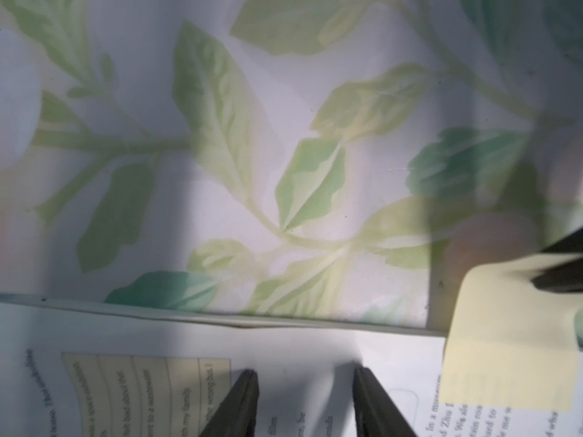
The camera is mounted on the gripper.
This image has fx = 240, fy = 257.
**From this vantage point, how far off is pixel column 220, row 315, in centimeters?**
9.6 centimeters

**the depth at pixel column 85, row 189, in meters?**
0.097 meters

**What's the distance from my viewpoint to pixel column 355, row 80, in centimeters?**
9.0 centimeters

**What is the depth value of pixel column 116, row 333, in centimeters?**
9.7 centimeters

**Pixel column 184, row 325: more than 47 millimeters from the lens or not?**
Yes

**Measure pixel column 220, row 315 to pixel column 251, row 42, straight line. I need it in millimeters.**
96 millimeters

